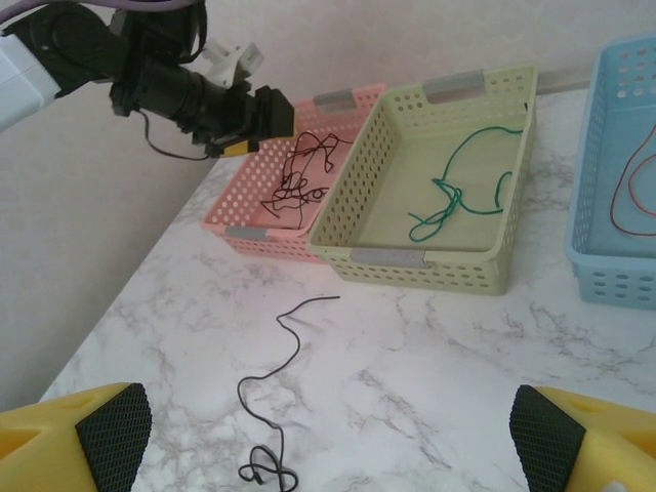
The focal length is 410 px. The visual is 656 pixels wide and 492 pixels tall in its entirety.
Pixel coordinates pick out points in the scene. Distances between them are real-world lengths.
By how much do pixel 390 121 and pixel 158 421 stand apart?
0.52 meters

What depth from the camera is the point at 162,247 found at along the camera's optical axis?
78.6cm

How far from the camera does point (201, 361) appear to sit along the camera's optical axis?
1.783ft

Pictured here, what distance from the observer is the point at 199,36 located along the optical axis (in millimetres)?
400

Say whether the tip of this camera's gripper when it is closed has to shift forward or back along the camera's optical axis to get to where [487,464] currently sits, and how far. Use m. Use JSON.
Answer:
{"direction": "forward", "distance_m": 0.228}

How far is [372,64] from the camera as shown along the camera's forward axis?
66.5 cm

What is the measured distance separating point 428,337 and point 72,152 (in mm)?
707

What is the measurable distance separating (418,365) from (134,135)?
73.4cm

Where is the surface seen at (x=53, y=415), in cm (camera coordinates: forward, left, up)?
(7.4, 5.0, -3.1)

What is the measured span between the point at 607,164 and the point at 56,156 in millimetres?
836

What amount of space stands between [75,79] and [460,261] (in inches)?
14.04

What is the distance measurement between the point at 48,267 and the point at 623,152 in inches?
34.43

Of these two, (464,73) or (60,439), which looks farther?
(464,73)

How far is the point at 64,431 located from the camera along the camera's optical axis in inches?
2.70

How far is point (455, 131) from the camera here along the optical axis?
57.9 cm

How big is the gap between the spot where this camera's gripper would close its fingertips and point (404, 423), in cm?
31.3

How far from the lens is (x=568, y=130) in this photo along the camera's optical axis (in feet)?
1.61

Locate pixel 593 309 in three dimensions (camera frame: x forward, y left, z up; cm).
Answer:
(35.5, -23.5, -5.3)

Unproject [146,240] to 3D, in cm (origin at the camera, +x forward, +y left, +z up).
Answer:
(85.7, 38.7, 1.9)

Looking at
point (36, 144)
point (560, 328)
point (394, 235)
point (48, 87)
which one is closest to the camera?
point (48, 87)

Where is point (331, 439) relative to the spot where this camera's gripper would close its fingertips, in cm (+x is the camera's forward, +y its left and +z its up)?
(30.1, -0.3, -15.1)

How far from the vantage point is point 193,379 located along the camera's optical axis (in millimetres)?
529

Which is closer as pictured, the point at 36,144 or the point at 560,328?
the point at 560,328

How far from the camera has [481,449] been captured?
0.33 meters

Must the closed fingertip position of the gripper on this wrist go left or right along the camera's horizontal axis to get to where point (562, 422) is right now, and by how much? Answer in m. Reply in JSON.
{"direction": "right", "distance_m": 0.043}

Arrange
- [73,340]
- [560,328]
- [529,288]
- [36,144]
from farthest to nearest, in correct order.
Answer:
[73,340] > [36,144] > [529,288] > [560,328]
